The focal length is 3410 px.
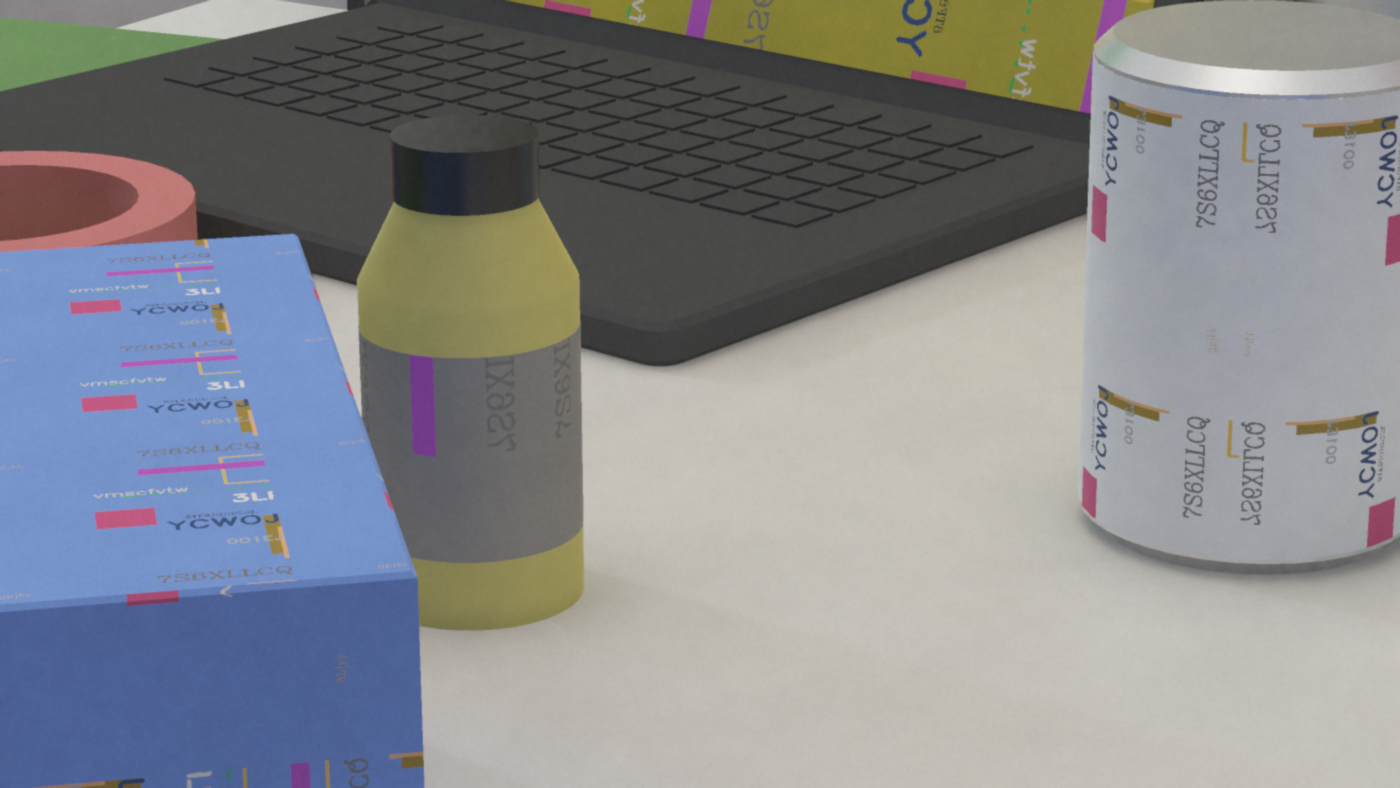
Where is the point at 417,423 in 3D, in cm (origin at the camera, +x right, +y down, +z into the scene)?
(-5.7, 0.6, 68.7)

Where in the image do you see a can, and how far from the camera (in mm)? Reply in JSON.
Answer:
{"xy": [1244, 286], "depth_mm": 702}

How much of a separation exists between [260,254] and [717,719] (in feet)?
0.42

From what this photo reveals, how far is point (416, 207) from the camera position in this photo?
68.1cm

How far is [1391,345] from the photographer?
2.346ft

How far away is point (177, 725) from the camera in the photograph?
0.48 metres

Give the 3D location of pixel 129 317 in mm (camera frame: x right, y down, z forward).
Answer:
(-98, -13, 587)

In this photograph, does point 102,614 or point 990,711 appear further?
point 990,711

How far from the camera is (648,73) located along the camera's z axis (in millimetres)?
1098

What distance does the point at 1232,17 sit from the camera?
73.7cm

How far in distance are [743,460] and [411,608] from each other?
1.054 ft

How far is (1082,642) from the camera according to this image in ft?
2.27

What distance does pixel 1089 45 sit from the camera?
1017 mm

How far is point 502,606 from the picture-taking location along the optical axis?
0.70 m

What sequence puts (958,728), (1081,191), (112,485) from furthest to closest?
(1081,191)
(958,728)
(112,485)

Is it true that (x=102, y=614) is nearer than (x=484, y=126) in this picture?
Yes

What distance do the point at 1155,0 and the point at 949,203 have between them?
0.336 feet

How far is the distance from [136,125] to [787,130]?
19.9cm
